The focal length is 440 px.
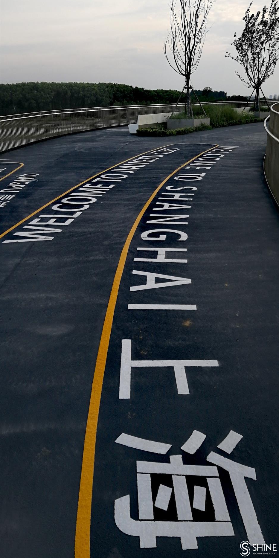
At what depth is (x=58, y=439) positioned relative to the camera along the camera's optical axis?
15.4 feet

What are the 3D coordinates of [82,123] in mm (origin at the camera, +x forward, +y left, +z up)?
(36492, 4721, 13001)

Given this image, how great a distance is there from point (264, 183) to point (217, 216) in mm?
4611

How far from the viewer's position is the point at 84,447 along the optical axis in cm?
456

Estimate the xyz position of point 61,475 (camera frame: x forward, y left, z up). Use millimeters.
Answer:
(4252, 762, -1906)

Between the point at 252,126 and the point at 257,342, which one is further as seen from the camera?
the point at 252,126

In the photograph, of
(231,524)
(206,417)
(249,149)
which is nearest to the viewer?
(231,524)

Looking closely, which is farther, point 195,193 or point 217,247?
point 195,193

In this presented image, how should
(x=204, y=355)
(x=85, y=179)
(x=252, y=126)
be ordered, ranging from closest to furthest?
(x=204, y=355), (x=85, y=179), (x=252, y=126)

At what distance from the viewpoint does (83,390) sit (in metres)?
5.42

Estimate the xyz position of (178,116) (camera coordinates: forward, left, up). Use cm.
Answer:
(3727, -334, 1387)

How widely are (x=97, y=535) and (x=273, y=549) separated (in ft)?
4.73

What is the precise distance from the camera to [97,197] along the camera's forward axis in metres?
14.6

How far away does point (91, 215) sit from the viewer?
12.7 m

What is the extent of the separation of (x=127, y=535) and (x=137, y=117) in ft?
136

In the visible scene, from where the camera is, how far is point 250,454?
14.6ft

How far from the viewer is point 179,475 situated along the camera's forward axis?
426 cm

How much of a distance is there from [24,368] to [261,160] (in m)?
17.3

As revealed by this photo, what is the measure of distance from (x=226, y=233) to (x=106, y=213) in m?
3.77

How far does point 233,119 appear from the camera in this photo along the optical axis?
40.4 metres

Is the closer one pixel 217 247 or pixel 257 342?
pixel 257 342

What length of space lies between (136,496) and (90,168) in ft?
56.4

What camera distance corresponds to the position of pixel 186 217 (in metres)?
12.2
